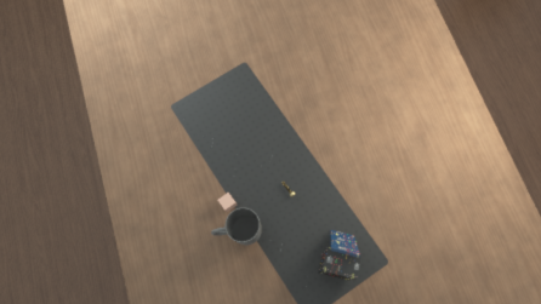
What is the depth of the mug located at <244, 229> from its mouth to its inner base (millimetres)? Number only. 98
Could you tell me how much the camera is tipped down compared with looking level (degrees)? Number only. 72
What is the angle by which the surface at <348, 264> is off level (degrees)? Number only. 0
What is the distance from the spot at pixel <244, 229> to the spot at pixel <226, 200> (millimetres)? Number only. 89
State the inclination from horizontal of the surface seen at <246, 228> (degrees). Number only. 0
